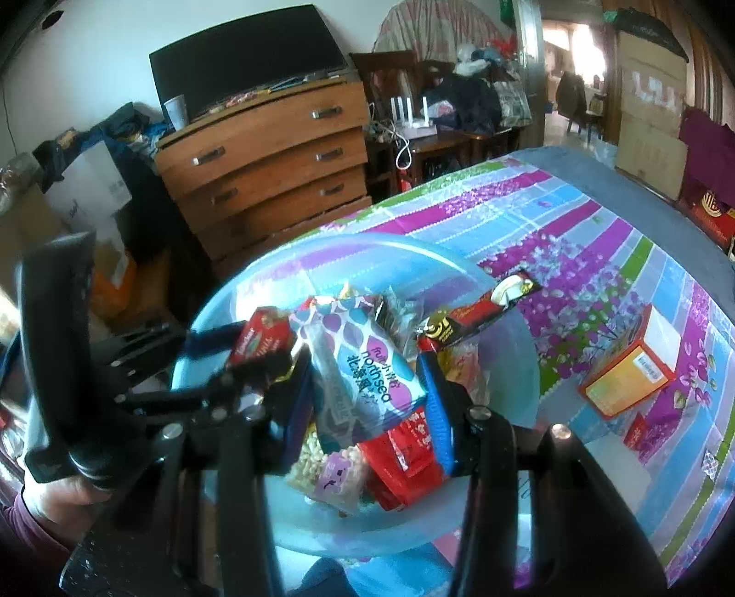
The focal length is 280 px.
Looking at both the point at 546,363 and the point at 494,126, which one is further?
the point at 494,126

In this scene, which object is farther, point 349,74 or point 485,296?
point 349,74

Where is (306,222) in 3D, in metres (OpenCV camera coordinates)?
(-0.256, -0.319, 1.269)

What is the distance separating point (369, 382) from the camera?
0.108 m

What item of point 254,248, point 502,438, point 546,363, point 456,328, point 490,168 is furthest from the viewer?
point 254,248

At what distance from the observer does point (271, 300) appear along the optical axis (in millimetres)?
360

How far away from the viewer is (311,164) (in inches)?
41.19

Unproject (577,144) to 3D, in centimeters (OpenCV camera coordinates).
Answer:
(277.1, -188.4, 245.8)

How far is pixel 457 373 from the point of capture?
0.735ft

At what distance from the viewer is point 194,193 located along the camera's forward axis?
861 mm

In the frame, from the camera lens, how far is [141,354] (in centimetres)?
13.6

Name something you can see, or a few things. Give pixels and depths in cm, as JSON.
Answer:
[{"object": "purple packet", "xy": [363, 368], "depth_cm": 11.2}]

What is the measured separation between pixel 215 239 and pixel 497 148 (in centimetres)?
172.6

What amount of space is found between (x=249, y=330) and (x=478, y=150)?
65.82 inches

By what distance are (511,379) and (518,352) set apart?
27mm

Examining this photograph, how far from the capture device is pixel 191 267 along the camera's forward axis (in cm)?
101.0

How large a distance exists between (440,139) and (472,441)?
5.204ft

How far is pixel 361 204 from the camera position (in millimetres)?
1348
